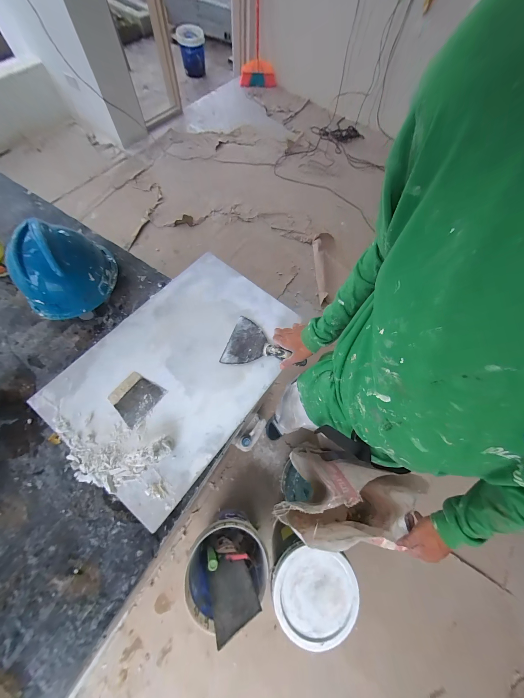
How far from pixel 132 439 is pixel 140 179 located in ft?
7.01

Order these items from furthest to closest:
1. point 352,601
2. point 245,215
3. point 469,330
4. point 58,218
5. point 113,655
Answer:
point 245,215
point 113,655
point 352,601
point 58,218
point 469,330

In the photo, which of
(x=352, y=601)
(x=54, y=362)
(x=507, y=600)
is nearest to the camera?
(x=54, y=362)

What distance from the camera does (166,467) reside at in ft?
1.67

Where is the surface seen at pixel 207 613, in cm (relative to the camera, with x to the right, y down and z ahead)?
(-19.2, 92.7, 82.0)

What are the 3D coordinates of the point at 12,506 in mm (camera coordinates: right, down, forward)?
(-500, 316, 469)

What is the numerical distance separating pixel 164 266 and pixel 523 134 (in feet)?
5.96

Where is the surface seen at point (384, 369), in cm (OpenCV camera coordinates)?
(14.8, 2.5, 28.3)

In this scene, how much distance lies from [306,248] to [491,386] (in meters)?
1.79

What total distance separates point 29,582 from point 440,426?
2.402 ft

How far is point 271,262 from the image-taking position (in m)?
1.70

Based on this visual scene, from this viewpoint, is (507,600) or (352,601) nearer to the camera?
(352,601)

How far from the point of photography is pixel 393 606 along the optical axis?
3.388 ft

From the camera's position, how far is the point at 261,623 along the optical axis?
1030 millimetres

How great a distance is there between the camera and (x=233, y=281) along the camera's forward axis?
2.296 feet

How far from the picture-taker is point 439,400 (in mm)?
239

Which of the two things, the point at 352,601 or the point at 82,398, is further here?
the point at 352,601

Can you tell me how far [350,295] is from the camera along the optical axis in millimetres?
451

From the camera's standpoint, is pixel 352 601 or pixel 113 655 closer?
pixel 352 601

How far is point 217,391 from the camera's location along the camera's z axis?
22.56 inches

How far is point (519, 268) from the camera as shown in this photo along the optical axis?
14.5 centimetres

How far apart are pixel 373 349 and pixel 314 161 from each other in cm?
254.2

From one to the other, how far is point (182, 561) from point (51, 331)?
1126 millimetres
